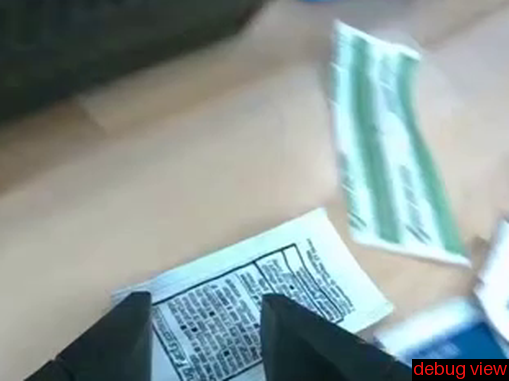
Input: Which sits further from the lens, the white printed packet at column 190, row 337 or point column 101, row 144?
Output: Point column 101, row 144
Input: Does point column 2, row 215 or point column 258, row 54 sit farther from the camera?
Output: Point column 258, row 54
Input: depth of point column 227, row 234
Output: 13.3 cm
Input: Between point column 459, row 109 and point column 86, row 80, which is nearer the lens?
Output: Point column 86, row 80
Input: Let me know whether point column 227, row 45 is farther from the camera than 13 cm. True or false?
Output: True
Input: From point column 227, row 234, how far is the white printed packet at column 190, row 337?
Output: 3.0 cm
